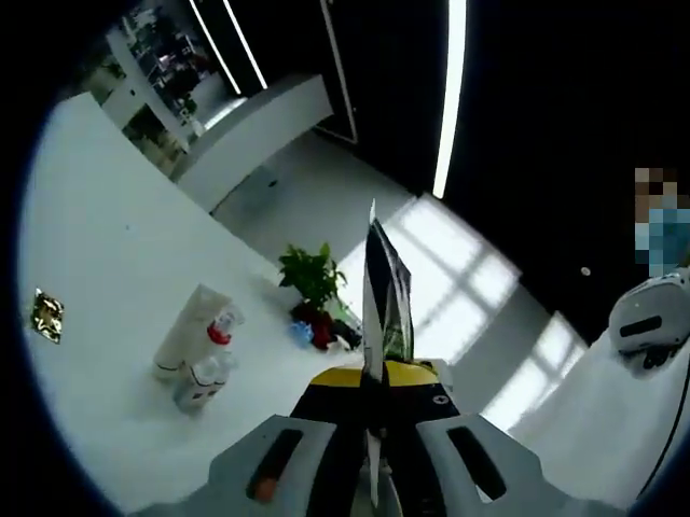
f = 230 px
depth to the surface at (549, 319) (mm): 2084
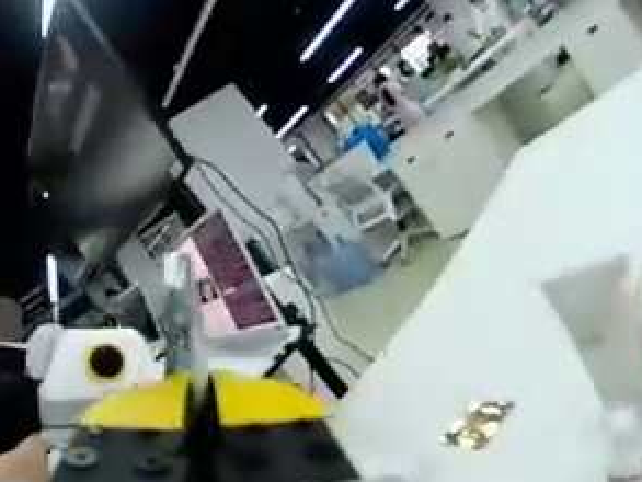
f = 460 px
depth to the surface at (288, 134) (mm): 5149
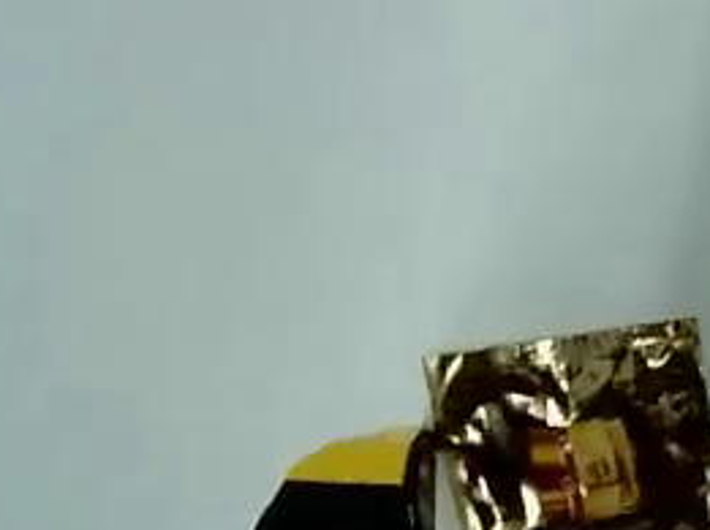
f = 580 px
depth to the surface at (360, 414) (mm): 140
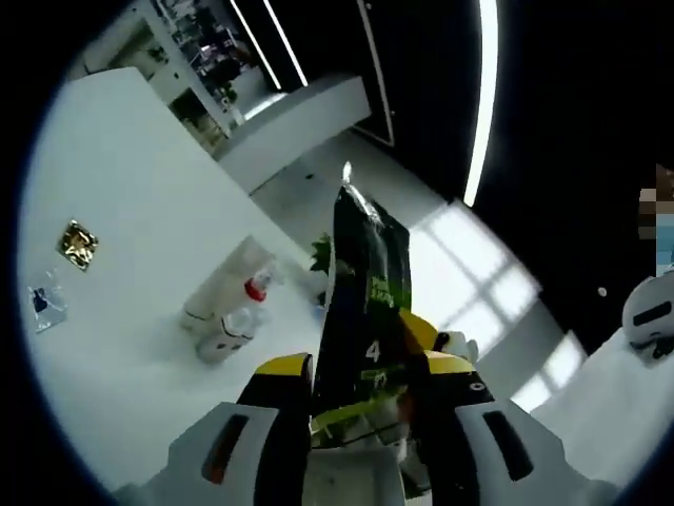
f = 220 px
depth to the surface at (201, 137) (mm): 2224
